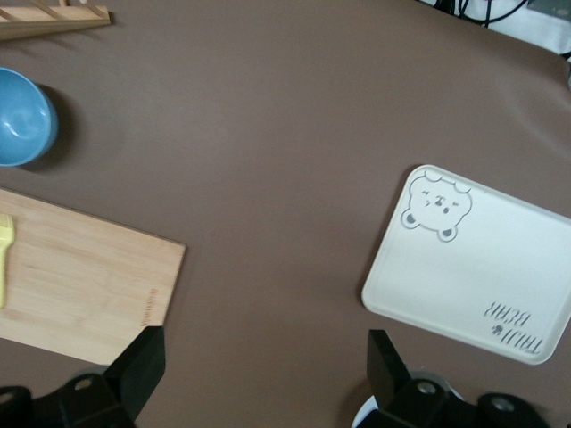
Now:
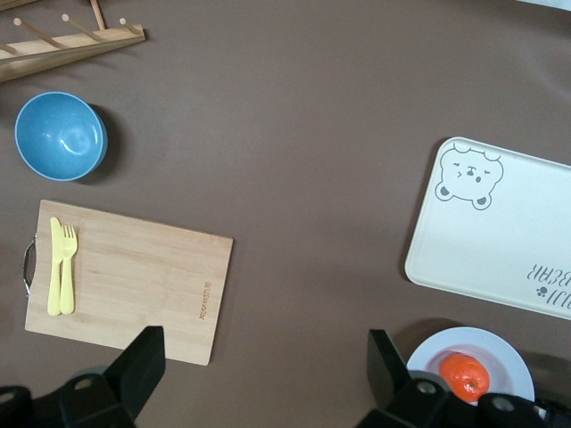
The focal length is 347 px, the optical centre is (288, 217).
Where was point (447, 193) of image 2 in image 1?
[413, 221]
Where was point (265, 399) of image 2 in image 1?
[204, 415]
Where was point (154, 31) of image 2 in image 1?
[121, 15]
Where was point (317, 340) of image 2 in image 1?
[264, 359]
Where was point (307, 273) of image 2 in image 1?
[260, 289]
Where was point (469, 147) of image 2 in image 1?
[440, 177]
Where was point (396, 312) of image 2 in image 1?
[349, 338]
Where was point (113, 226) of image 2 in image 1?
[56, 219]
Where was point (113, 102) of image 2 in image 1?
[69, 86]
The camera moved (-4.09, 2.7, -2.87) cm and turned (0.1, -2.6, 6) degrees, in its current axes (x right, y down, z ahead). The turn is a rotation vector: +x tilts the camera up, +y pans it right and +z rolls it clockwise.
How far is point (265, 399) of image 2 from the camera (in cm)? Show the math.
In image 1: (204, 415)
Lens distortion: small
With the camera's turn undone = (204, 415) rotated by (-0.1, 2.6, -6) degrees = (241, 421)
Disparity in x = 241 - 265 = -24 px
Pixels from centre = 241 - 288 = -47 px
Depth = (focal length * move right - pixels from centre * move ahead) / disparity = (347 * (-4.09) - (-47) * (-2.87)) / (-24) = (-1419.23 - 134.89) / (-24) = -1554.12 / (-24) = 64.8 cm
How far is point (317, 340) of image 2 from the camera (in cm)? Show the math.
In image 1: (264, 359)
Lens distortion: small
With the camera's turn undone = (264, 359) rotated by (-0.1, 2.6, -6) degrees = (295, 360)
Disparity in x = 295 - 317 = -22 px
Pixels from centre = 295 - 288 = 7 px
Depth = (focal length * move right - pixels from centre * move ahead) / disparity = (347 * (-4.09) - 7 * (-2.87)) / (-22) = (-1419.23 - (-20.09)) / (-22) = -1399.14 / (-22) = 63.6 cm
